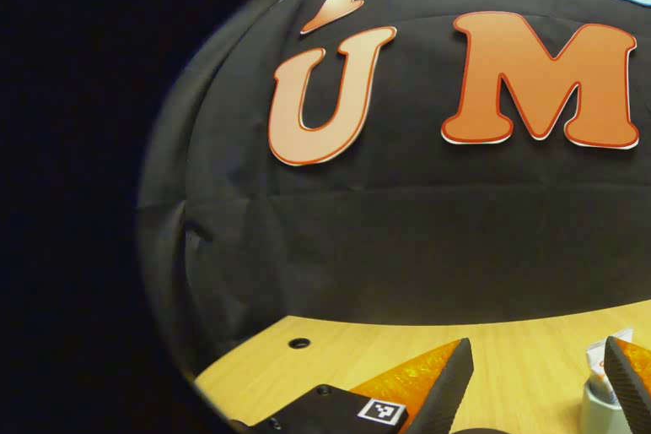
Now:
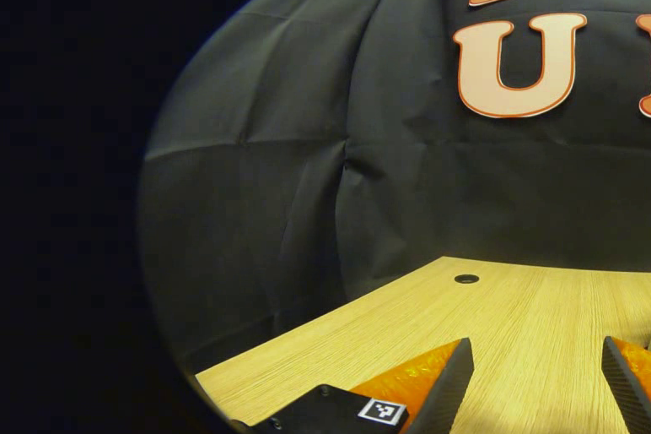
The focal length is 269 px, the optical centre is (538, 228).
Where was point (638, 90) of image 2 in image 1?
[443, 111]
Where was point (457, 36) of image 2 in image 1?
[277, 72]
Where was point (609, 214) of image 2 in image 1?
[421, 265]
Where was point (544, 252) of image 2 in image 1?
[366, 311]
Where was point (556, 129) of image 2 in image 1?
[352, 173]
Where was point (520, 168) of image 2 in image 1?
[322, 221]
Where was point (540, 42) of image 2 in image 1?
[343, 68]
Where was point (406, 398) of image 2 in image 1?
on the gripper
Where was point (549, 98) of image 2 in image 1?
[342, 137]
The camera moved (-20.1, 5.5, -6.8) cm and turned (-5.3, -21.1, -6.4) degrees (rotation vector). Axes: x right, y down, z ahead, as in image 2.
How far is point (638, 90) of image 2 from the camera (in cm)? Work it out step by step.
Match in image 1: (443, 111)
Lens distortion: too large to triangulate
Depth by eye ≈ 48.4 cm
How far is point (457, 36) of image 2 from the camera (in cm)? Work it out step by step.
Match in image 1: (277, 72)
Lens distortion: too large to triangulate
Depth by eye ≈ 48.6 cm
